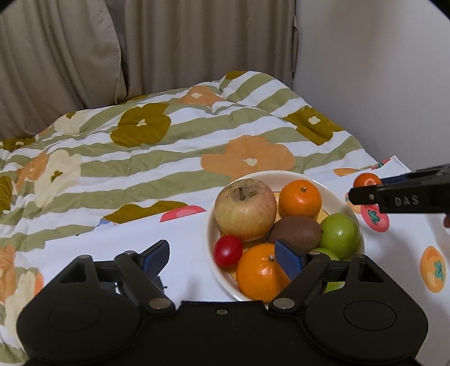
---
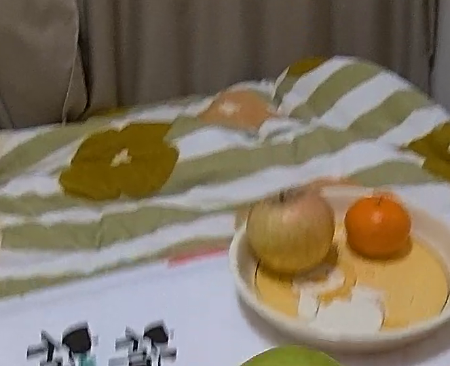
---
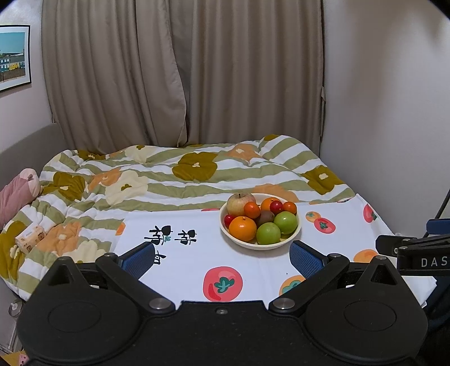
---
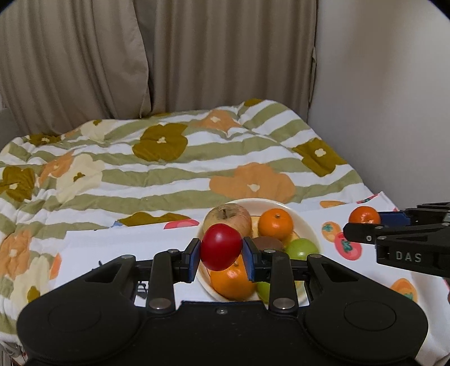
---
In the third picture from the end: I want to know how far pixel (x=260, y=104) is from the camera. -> 128.0cm.
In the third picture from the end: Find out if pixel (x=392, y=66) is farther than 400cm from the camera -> No.
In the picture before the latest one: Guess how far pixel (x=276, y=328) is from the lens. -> 5.0cm.
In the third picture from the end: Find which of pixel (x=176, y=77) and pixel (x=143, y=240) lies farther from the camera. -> Pixel (x=176, y=77).
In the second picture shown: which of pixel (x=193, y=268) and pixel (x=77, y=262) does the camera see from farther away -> Pixel (x=77, y=262).
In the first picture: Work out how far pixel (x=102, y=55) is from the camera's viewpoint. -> 69.7cm.
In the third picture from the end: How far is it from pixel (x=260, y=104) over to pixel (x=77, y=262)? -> 65.5cm.
